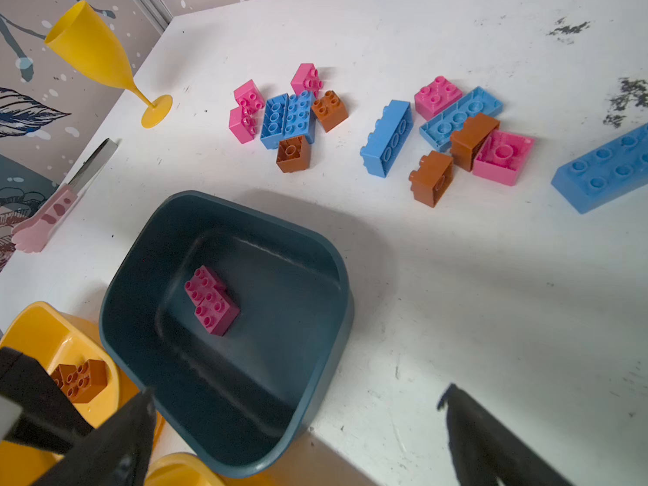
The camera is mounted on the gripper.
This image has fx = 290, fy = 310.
more remote of the table at (472, 297) and the teal tray at (318, 270): the teal tray
point (355, 204) distance from lens: 11.9 inches
range the teal tray at (318, 270) to the table at (472, 297): 5.0 inches
depth of point (33, 258): 19.5 inches
range to point (112, 462): 2.8 inches
